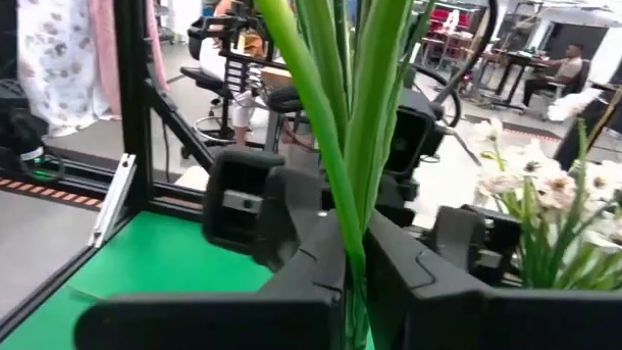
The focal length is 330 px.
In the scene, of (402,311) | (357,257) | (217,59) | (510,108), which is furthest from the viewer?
(510,108)

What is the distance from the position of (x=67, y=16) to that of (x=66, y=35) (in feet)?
0.418

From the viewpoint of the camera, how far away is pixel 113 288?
0.452 metres

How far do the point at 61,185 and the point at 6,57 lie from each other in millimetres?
257

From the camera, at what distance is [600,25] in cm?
416.7

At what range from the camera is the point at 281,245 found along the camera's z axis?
0.573ft

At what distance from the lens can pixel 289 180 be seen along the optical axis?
175 millimetres

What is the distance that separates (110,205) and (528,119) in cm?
558.7

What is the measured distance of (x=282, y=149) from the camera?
258.3cm

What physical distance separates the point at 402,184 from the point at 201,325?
0.638ft

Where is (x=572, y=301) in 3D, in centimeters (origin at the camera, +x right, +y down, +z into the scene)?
(2.7, 1.3, 3.4)

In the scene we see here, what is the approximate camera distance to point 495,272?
0.660 ft

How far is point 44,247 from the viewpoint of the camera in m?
0.500

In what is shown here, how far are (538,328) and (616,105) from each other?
3.896 meters

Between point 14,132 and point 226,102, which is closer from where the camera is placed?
point 14,132

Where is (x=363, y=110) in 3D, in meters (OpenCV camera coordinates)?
(0.013, -0.015, 0.078)

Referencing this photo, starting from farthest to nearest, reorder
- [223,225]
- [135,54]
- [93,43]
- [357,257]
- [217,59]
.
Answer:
1. [93,43]
2. [217,59]
3. [135,54]
4. [223,225]
5. [357,257]

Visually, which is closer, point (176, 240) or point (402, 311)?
point (402, 311)

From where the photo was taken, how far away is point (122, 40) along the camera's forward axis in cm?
47.5

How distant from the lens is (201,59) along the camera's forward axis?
7.820ft

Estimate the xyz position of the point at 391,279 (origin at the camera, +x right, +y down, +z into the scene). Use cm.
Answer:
(1.7, 2.1, 6.9)

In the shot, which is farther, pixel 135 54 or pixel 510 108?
pixel 510 108

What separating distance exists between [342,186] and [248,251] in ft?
0.453
